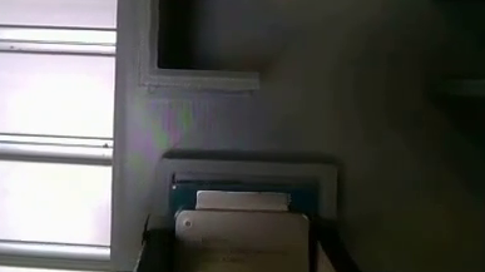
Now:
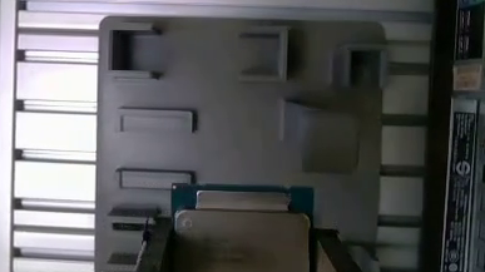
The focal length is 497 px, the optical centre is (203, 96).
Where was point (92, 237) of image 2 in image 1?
out of view
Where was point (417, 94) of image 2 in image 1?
out of view
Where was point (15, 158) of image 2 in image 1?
out of view
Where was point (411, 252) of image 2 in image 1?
out of view
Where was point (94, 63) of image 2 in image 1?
[107, 53]
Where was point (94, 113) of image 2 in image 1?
[107, 162]
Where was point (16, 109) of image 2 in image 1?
out of view
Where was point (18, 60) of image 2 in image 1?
out of view
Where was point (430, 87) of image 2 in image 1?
out of view
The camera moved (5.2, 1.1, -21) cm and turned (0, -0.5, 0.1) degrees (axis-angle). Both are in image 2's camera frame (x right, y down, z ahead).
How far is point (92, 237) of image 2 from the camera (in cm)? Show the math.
Same point in image 1: out of view, so can't triangulate
Depth by eye ≈ 39.5 cm
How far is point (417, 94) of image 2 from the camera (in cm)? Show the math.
Same point in image 1: out of view, so can't triangulate
Depth by eye ≈ 37.9 cm
